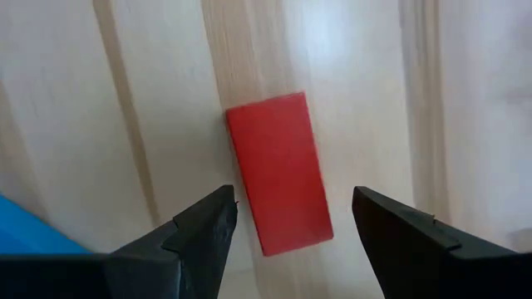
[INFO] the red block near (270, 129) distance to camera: 10 cm.
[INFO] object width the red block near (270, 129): 3 cm.
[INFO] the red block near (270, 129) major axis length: 6 cm.
